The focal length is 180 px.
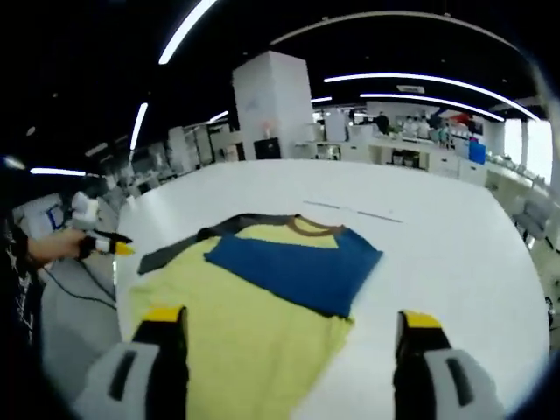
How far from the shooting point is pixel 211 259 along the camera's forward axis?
35.0 centimetres

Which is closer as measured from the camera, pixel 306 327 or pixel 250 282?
pixel 306 327

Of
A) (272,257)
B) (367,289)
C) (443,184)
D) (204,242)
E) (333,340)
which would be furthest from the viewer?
(443,184)

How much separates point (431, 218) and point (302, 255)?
1.141ft

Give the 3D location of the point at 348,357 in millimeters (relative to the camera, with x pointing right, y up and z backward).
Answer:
(66, -147, -158)

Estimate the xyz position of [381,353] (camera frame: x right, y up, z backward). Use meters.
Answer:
(0.105, -0.145, -0.151)

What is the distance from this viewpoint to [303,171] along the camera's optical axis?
2.912 ft

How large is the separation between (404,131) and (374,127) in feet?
10.414

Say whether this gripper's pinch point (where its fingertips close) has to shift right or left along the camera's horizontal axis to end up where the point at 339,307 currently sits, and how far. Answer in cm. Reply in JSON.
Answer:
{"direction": "right", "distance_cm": 5.3}

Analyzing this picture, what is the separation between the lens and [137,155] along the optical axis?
149.14 inches

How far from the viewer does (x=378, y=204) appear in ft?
1.541

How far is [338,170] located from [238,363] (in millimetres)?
863

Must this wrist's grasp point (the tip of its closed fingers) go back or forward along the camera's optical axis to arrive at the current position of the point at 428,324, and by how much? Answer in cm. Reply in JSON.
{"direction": "back", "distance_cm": 5.9}

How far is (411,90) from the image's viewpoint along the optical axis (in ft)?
11.735

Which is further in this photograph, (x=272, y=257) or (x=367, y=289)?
(x=272, y=257)

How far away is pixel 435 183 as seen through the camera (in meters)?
0.568

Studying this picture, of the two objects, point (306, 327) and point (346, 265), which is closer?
point (306, 327)

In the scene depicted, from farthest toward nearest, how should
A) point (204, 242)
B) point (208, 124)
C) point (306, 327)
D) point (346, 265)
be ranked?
point (208, 124), point (204, 242), point (346, 265), point (306, 327)

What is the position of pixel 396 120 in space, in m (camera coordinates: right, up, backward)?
(3.561, 3.471, -4.608)

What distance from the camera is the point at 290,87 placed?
269.3 cm

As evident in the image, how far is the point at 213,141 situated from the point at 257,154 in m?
3.812

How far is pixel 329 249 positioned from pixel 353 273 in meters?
0.076

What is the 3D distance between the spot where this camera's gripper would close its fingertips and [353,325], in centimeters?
11.8

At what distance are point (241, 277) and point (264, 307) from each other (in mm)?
80

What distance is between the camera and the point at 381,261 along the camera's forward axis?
28.4cm

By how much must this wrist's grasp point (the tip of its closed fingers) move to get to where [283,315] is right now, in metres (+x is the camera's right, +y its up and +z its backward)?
(-0.018, -0.065, -0.098)

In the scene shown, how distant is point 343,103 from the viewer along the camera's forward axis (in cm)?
513.3
